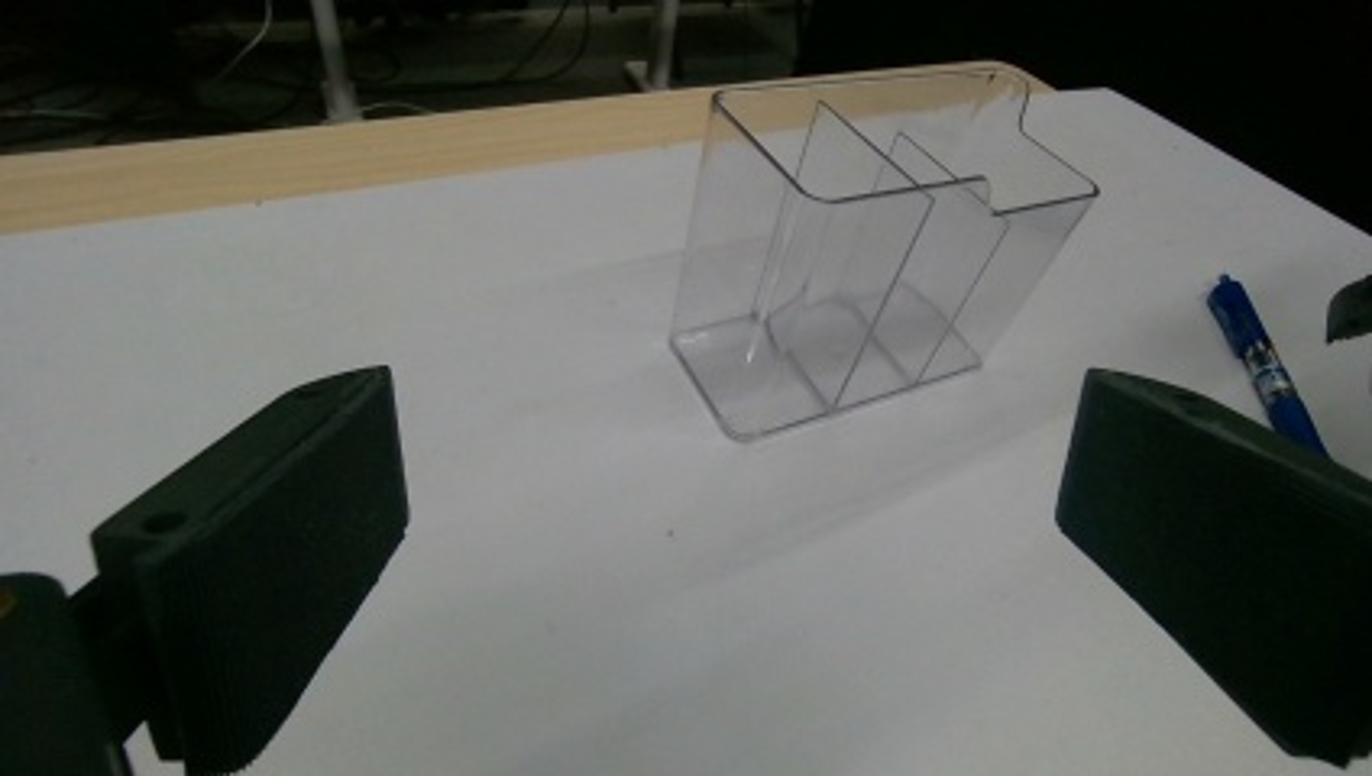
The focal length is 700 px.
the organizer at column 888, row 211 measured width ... 5.2 in
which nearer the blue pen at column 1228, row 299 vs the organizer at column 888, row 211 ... The organizer
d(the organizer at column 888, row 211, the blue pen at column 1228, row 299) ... 10.4 in
